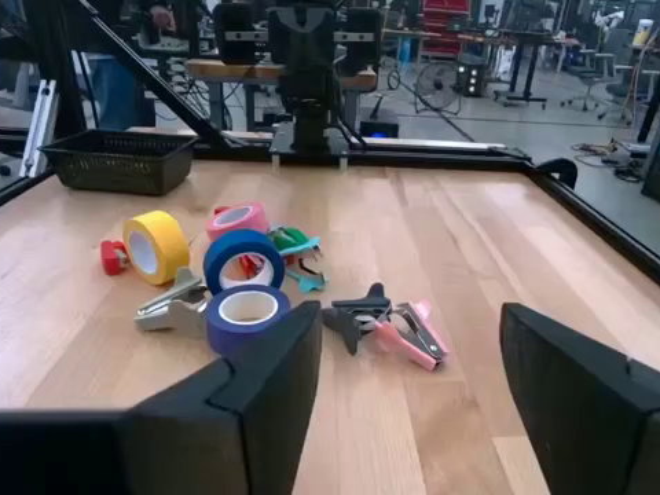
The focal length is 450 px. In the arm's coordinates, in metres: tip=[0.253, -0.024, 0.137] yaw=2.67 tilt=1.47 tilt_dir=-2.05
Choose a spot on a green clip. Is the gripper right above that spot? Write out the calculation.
Green clip: at (293, 242)
Going straight down, the gripper lands: below the image
Offset right in the image ≈ -0.085 m
Offset up in the image ≈ 0.316 m
Image right, in the arm's axes = (cos(yaw), sin(yaw)) = (cos(2.67), sin(2.67)) = (-0.891, 0.454)
Image up, in the arm's axes = (-sin(yaw), cos(yaw)) = (-0.454, -0.891)
Move = offset right × image right + offset up × image up = -0.085 × (-0.891, 0.454) + 0.316 × (-0.454, -0.891) = (-0.068, -0.320) m
Goal = tip + move = (0.253, -0.024) + (-0.068, -0.320) = (0.185, -0.344) m
Distance to move = √((-0.068)² + (-0.320)²) = 0.327 m
Lined up (within 0.02 m)? 0.327 ≥ 0.02, so no
